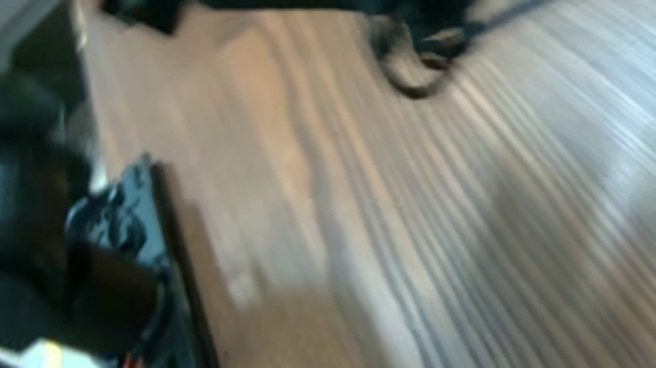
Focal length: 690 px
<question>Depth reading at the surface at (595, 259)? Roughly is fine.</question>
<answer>30 centimetres</answer>
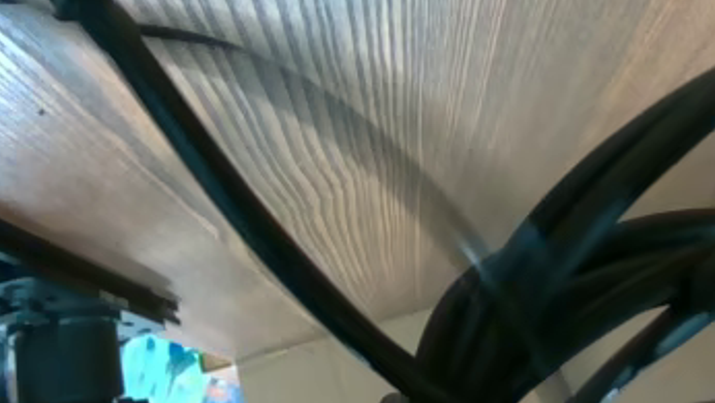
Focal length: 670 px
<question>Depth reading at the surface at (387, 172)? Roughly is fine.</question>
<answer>44 centimetres</answer>
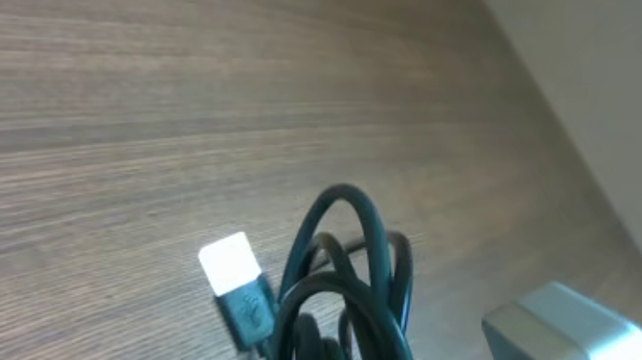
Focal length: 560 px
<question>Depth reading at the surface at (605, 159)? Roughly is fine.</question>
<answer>80 centimetres</answer>
